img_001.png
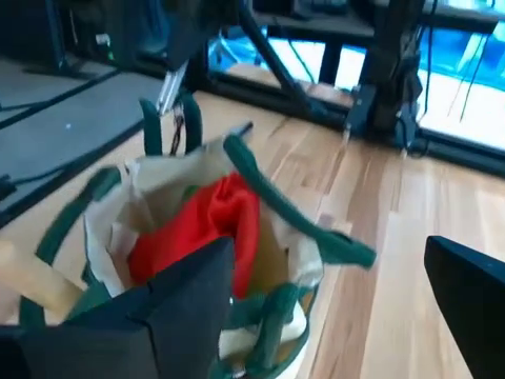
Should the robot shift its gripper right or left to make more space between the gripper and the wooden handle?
right
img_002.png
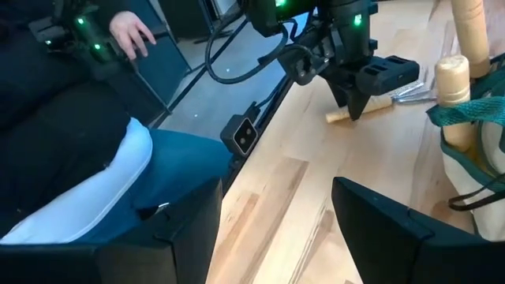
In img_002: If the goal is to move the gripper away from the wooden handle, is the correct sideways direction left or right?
left
